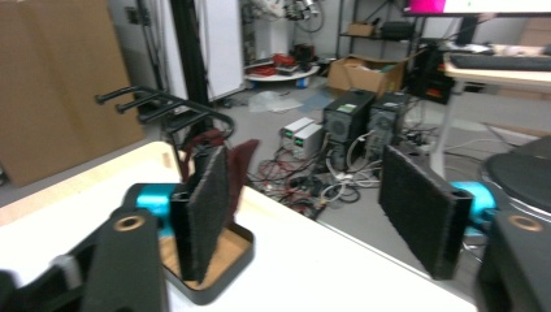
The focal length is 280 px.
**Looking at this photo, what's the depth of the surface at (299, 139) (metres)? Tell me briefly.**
The depth of the surface at (299, 139) is 1.737 m.

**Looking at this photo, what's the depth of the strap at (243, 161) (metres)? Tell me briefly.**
The depth of the strap at (243, 161) is 0.253 m.

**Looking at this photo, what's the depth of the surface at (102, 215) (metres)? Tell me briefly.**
The depth of the surface at (102, 215) is 0.438 m.

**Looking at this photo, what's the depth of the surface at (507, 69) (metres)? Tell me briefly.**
The depth of the surface at (507, 69) is 1.062 m.

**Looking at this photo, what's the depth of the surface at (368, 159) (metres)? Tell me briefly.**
The depth of the surface at (368, 159) is 1.717 m.

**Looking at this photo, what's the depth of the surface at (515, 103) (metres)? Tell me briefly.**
The depth of the surface at (515, 103) is 1.429 m.

